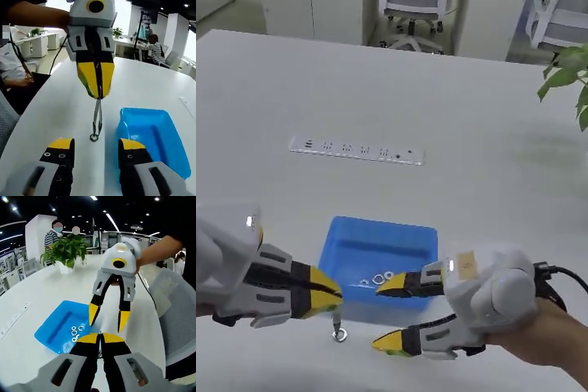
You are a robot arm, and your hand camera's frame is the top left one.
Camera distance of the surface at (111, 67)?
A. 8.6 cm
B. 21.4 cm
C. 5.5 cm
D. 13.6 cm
D.
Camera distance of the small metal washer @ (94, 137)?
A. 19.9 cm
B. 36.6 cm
A.
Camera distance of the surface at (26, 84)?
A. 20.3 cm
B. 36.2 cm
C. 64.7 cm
C.
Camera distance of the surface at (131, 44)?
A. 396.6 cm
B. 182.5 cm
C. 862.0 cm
B.
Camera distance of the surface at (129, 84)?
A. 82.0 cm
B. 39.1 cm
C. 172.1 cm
B.
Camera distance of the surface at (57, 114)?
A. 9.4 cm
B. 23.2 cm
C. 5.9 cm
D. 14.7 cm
B.
